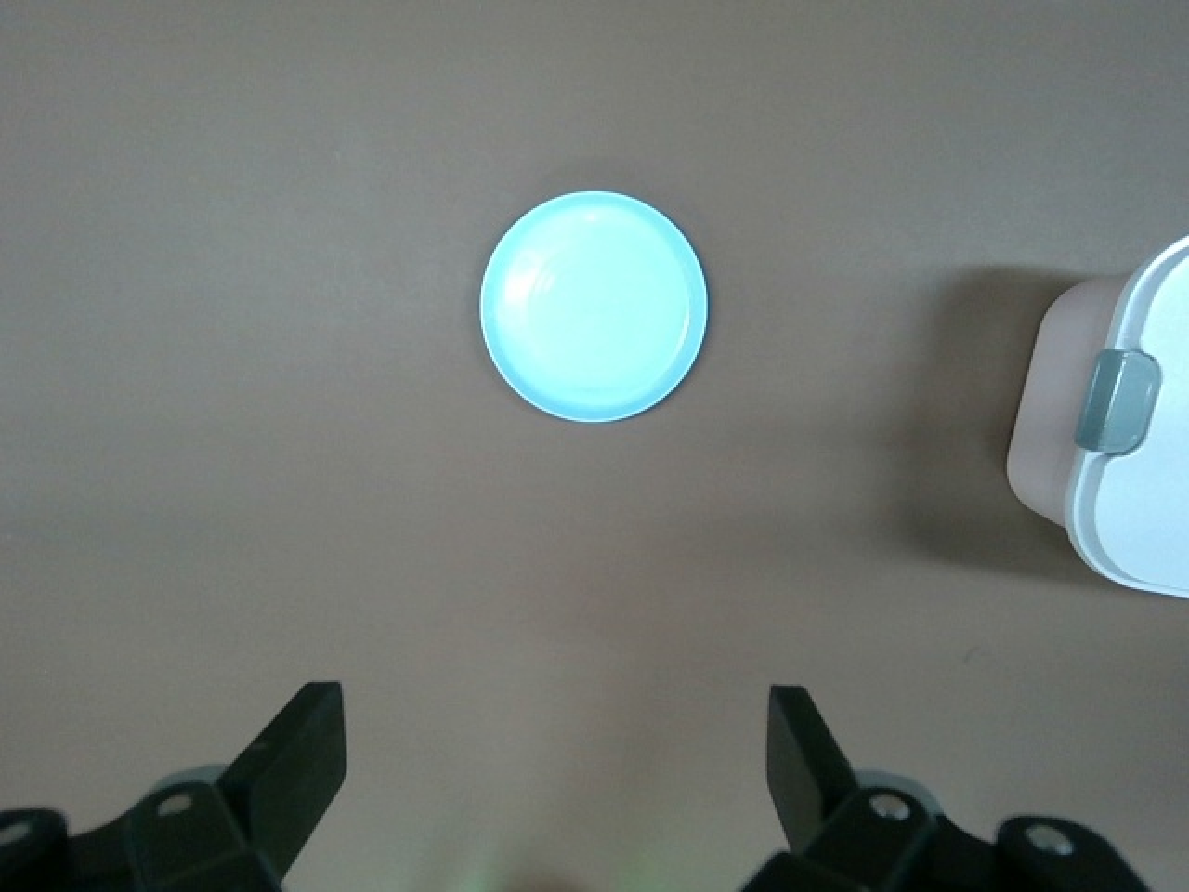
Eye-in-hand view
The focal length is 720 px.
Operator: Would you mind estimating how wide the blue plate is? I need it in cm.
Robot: 18
